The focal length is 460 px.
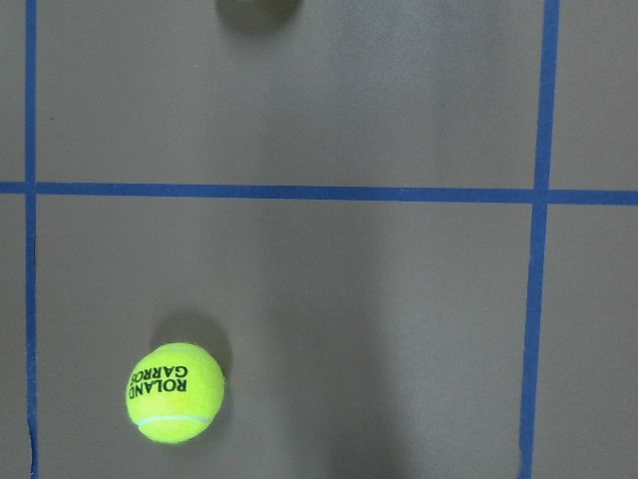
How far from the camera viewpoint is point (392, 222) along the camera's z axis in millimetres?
341

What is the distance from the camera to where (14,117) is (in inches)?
15.15

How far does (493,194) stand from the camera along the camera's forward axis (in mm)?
329

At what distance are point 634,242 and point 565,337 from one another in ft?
0.263

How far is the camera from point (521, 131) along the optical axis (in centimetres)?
32.3

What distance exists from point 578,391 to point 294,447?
21.5 centimetres

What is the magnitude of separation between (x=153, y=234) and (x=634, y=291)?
1.179 feet

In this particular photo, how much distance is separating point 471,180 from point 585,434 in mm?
200

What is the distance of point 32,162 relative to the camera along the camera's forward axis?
38.4cm

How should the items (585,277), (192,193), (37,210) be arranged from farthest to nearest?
1. (37,210)
2. (192,193)
3. (585,277)

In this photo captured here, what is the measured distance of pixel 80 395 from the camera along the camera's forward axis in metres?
0.391

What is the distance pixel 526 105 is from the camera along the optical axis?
32.1 cm

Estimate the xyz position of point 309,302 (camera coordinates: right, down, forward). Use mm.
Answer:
(-7, 50, 355)

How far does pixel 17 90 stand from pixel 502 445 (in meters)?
0.478

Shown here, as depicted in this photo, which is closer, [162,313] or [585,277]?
[585,277]

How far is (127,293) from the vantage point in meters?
0.378

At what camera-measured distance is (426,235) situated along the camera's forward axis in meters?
0.338

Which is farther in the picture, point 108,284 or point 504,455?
point 108,284

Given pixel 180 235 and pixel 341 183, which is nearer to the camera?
pixel 341 183

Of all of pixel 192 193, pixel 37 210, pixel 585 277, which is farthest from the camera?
pixel 37 210

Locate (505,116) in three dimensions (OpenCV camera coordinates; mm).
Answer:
(131, -86, 324)

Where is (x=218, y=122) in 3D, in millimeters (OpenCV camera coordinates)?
(-78, -90, 357)

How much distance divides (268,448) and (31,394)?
0.214 metres
